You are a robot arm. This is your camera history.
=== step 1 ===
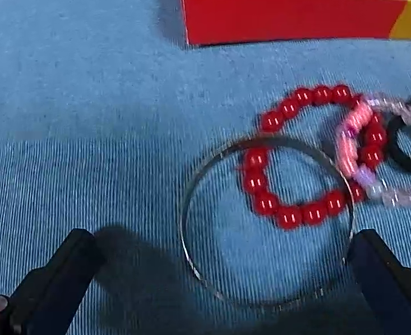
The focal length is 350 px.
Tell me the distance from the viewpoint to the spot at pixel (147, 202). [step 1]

0.129 meters

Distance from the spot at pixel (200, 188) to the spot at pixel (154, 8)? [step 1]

0.118 meters

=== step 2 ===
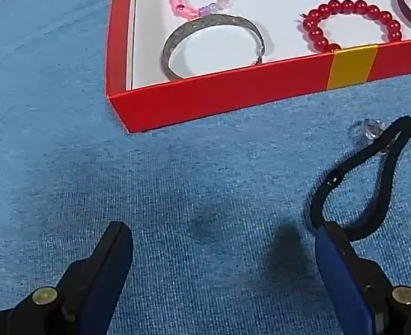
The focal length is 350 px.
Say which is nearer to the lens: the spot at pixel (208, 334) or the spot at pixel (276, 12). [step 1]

the spot at pixel (208, 334)

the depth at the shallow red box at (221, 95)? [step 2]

0.171 meters

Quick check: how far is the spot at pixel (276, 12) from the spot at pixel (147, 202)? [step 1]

0.104 meters

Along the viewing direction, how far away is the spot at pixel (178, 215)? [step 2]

0.160 meters

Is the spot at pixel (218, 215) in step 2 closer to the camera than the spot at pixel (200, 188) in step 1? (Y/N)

N

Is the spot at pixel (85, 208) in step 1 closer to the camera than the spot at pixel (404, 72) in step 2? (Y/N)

Y

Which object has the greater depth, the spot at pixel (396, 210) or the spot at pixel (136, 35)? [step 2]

the spot at pixel (136, 35)

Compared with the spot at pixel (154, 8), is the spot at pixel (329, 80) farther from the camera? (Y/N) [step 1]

N

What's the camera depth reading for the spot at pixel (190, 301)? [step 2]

0.140 meters

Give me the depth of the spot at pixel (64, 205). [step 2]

0.175 meters

